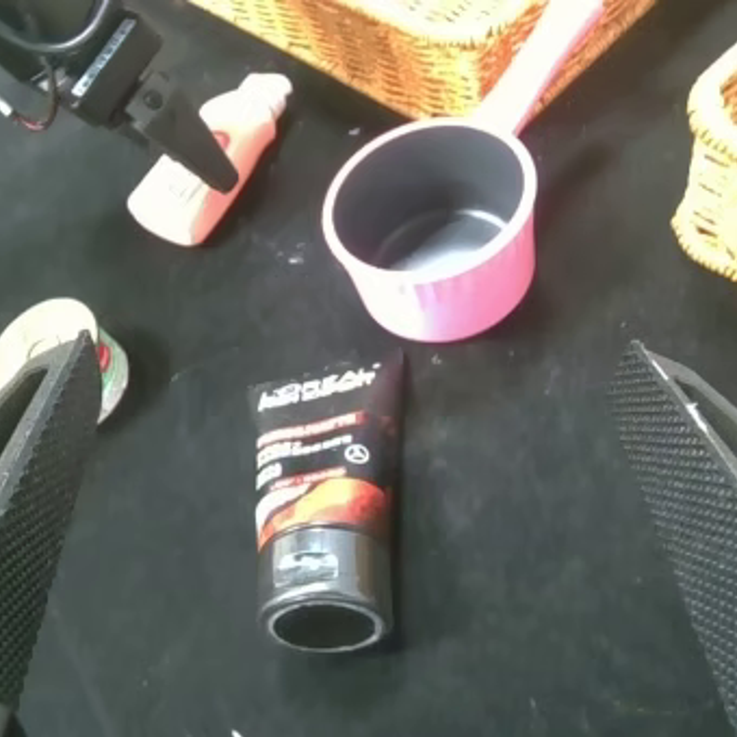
After rotating the image 180 degrees, would the pink cup be shown higher than the tube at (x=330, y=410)? no
If your eyes travel up the frame, which of the tube or the pink cup is the final one they meet? the pink cup
